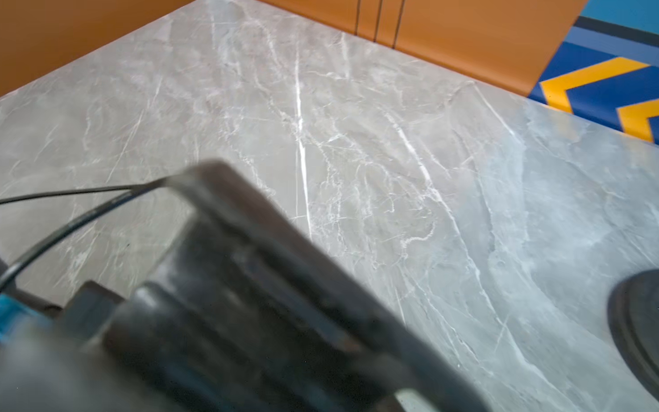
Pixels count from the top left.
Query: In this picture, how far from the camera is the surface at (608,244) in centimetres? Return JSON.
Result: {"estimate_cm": 29.6}
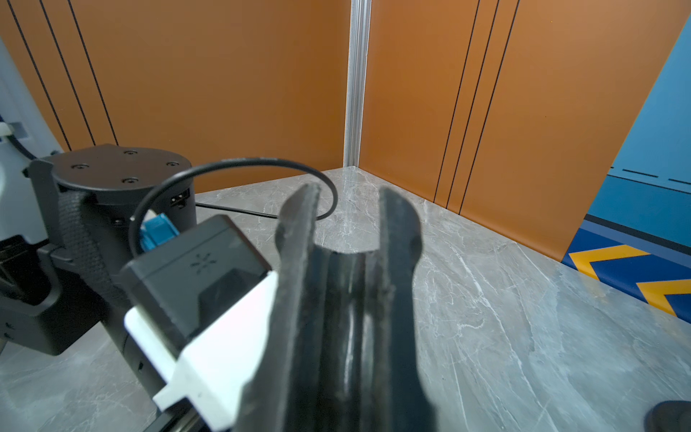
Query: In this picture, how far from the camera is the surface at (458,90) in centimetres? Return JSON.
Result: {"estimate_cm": 53.5}
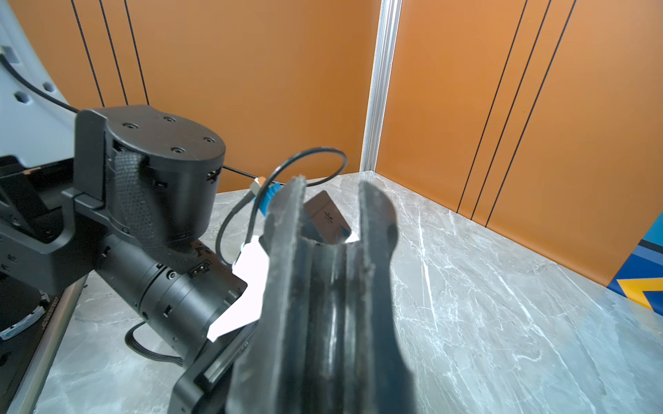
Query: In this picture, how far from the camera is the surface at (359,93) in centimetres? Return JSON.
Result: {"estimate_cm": 73.5}
